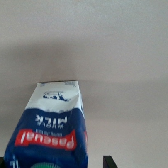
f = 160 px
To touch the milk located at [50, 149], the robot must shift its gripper 0 cm to the left, 2 cm up and 3 cm back.
